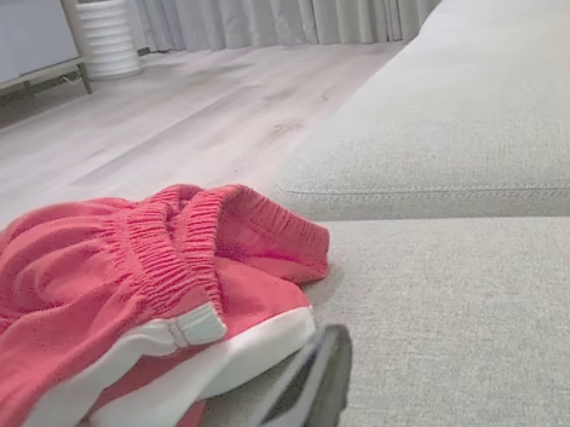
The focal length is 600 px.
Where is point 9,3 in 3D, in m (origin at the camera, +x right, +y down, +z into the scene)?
(-1.025, -0.798, 2.787)

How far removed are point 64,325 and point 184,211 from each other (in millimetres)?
87

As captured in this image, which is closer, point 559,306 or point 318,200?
point 559,306

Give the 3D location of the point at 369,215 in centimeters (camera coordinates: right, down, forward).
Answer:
(8.1, 0.1, 59.0)

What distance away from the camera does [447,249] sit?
0.348m

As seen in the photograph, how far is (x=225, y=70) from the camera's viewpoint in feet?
10.987

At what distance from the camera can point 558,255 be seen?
1.041ft

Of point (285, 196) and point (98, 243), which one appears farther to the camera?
point (285, 196)

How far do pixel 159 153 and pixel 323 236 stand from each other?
1.835 m

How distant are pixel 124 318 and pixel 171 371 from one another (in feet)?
0.098

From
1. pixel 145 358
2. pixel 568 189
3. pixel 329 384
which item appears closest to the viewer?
pixel 329 384

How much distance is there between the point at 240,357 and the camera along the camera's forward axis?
0.783 ft

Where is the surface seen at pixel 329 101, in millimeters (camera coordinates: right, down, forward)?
(180, -437, 2455)

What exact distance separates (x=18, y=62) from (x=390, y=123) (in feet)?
8.075

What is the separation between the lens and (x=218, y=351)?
0.769 feet

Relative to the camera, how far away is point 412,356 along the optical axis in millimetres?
249

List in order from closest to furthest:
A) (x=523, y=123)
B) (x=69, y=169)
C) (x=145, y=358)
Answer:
(x=145, y=358) → (x=523, y=123) → (x=69, y=169)

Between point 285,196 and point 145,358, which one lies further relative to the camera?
point 285,196

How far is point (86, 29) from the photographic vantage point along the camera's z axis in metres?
3.324

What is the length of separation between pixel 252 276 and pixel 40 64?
2.885 meters

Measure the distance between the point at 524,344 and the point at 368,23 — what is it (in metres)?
3.664

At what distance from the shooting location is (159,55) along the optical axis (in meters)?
4.167

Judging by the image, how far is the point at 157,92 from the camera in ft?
10.036
